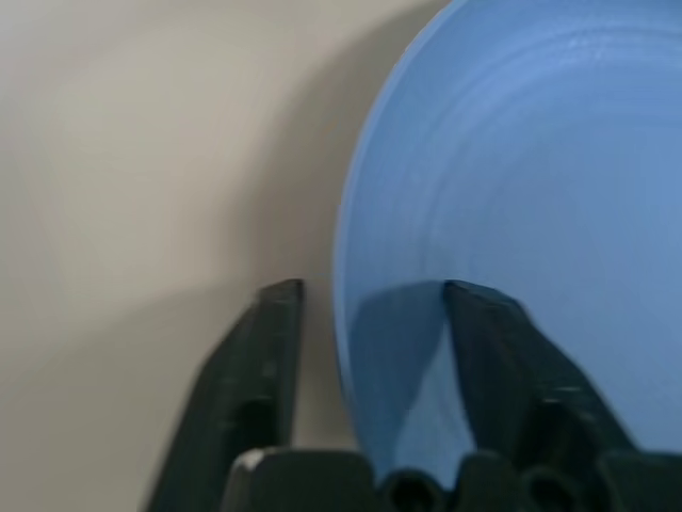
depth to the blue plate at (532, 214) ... 11.9 centimeters.
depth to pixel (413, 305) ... 10.9 centimeters.
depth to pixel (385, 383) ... 10.2 centimeters.
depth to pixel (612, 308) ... 11.7 centimeters.
